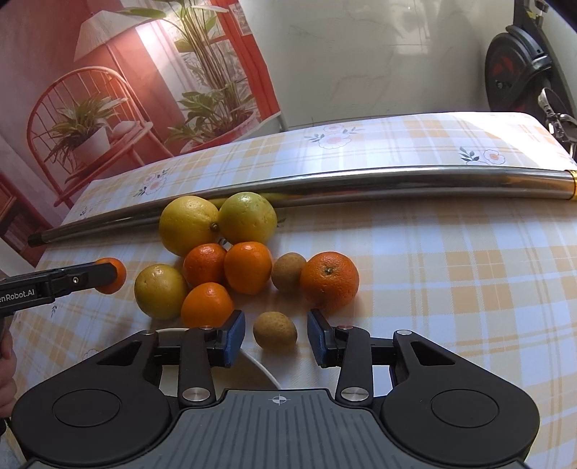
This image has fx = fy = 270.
[request] What depth does the camera see the yellow lemon @ [161, 291] at? Answer in centimetres.
[reply] 19 cm
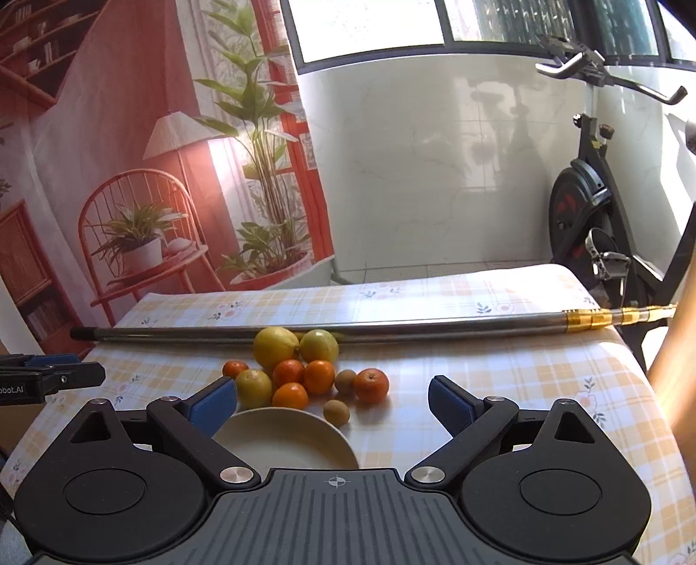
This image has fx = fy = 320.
[request] What depth does the camera see point [594, 405] at? Answer in centimetres.
[reply] 24 cm
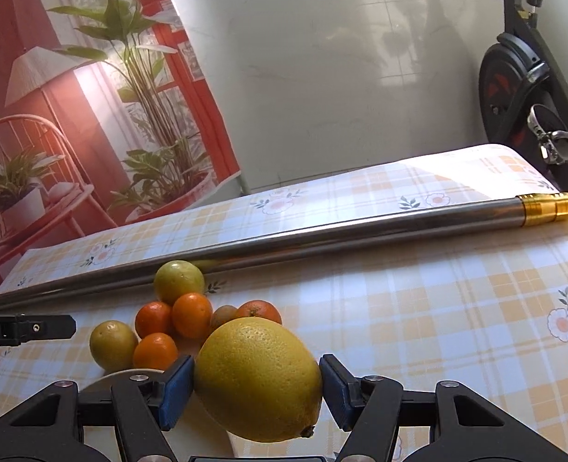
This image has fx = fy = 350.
[request] What depth does the camera see point [488, 104] at? Answer in centimetres.
[reply] 99 cm
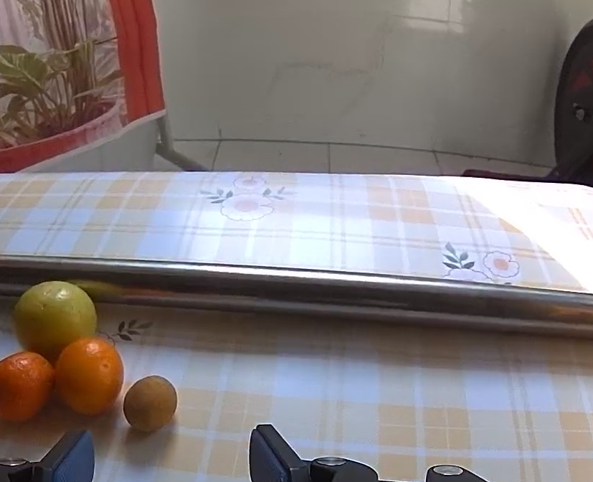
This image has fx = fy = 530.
[request] What depth does the camera see the small brown fruit @ [148, 402] at? Answer in centimetres.
[reply] 23 cm
